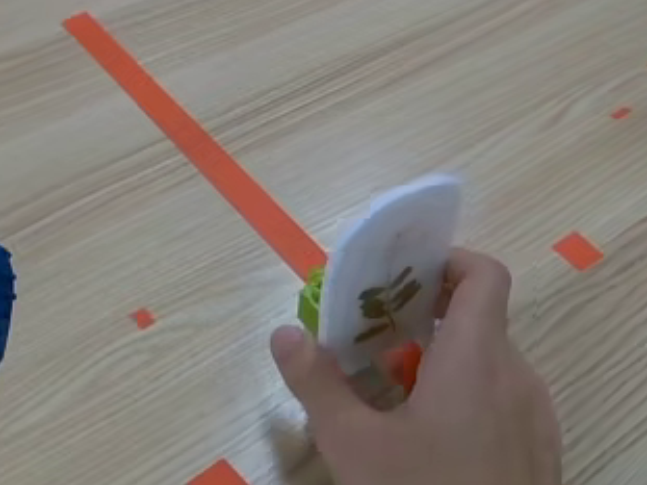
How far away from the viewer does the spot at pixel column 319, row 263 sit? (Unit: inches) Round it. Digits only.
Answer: 15
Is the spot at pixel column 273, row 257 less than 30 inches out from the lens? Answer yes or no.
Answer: yes
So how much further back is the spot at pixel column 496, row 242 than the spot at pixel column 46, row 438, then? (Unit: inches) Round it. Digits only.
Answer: 3
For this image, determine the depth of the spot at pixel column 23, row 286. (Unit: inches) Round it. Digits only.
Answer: 15
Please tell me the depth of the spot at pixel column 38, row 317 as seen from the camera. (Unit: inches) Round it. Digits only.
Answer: 14
